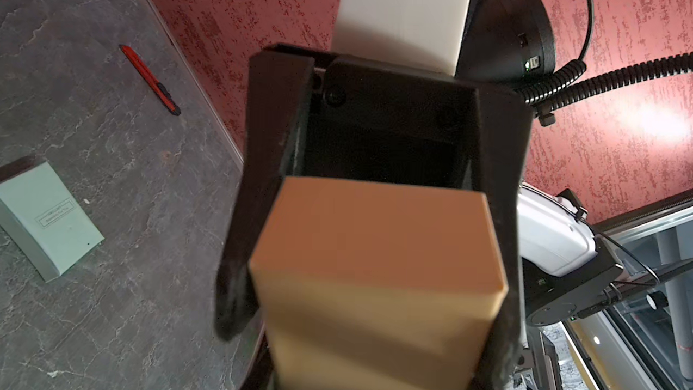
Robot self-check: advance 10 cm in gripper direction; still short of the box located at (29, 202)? Yes
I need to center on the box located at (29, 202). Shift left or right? left
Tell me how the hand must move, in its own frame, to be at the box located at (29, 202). Left by 26.8 cm, down by 7.3 cm, forward by 18.1 cm
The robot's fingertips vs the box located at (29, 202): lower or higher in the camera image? Lower
